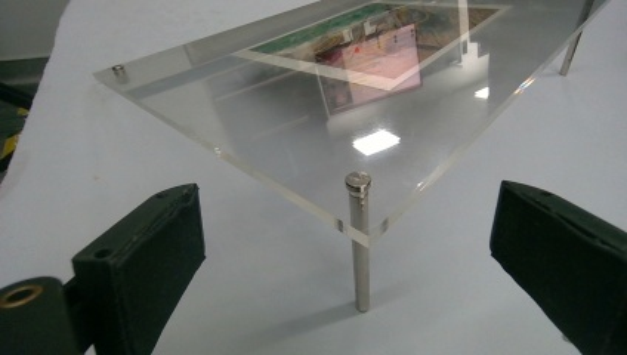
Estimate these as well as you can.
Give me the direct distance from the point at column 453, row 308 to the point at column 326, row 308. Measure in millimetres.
57
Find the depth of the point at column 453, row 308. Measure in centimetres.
14.2
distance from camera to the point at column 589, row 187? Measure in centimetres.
19.8
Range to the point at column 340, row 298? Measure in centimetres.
14.2
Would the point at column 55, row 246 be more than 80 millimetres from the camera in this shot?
yes
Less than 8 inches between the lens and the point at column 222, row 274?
yes
